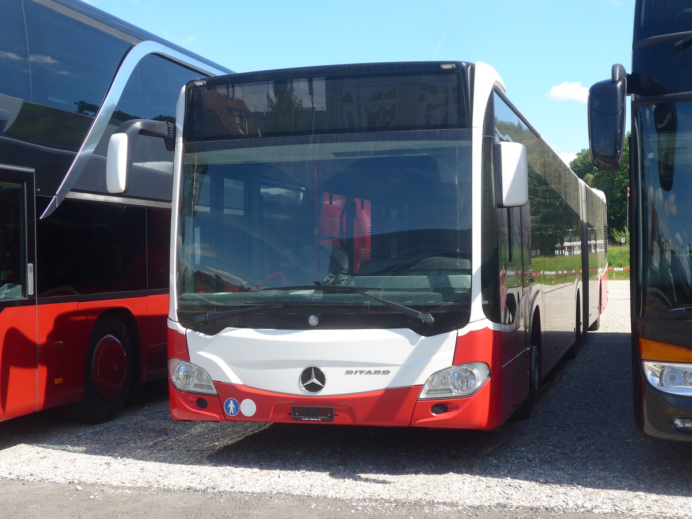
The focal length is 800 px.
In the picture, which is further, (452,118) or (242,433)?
(242,433)

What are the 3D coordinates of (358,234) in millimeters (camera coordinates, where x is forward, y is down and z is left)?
(5730, -176, -93)

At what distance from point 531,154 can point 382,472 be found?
379 centimetres

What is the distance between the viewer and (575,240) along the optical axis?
1189 centimetres

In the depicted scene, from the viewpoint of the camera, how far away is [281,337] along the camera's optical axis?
5.74 m

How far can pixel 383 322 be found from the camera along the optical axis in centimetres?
557

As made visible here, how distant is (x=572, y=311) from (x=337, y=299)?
6.81m

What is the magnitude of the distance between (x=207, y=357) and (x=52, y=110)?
123 inches

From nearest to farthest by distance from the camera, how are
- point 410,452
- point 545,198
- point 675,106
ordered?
point 675,106
point 410,452
point 545,198

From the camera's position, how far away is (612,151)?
5156mm

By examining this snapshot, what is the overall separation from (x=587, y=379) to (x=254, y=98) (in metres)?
6.45

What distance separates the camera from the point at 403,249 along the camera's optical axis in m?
5.65

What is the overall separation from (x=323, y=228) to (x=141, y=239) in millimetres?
3566

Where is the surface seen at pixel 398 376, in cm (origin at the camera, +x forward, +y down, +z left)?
(556, 82, -36)

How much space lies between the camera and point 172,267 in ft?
20.3

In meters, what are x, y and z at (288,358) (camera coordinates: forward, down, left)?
(5.72, 0.71, 0.42)

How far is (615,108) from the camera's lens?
16.9ft

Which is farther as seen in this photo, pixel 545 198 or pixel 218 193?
pixel 545 198

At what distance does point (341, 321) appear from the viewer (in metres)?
5.65

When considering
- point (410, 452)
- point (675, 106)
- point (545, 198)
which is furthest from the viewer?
point (545, 198)

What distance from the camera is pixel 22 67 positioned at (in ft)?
23.3

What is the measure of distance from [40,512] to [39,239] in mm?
2877
